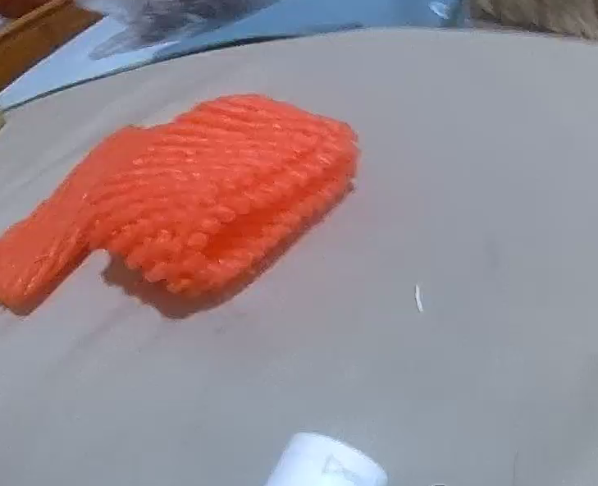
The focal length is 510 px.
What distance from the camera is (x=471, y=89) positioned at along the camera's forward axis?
0.283 meters

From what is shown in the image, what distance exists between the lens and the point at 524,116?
0.822 ft

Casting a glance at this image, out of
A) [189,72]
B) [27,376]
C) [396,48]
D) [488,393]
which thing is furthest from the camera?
[189,72]

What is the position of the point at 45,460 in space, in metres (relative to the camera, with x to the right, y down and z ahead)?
(-0.089, 0.070, 0.146)

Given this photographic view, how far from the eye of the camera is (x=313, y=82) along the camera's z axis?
1.071 feet

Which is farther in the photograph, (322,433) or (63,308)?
(63,308)

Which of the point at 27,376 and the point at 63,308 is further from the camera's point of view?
the point at 63,308

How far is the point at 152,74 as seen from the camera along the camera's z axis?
441 mm

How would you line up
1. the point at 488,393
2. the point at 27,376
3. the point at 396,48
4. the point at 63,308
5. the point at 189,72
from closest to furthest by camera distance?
the point at 488,393, the point at 27,376, the point at 63,308, the point at 396,48, the point at 189,72

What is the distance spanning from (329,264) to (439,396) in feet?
0.227

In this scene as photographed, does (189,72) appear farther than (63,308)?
Yes

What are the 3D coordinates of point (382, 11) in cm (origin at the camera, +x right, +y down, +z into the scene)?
(8.0, -23.5, 46.1)

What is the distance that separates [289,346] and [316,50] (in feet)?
0.948

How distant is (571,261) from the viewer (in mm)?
165

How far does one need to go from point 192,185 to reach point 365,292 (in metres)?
0.071

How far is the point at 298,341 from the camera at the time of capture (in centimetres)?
16.3

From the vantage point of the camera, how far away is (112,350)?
17.9 cm

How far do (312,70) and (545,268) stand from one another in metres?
0.235

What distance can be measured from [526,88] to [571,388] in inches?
8.34

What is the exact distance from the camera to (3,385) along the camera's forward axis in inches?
7.06

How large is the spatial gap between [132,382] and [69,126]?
1.013 ft

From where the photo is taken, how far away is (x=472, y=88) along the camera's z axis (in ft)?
0.933

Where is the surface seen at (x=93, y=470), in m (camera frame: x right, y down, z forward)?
(-0.067, 0.070, 0.140)
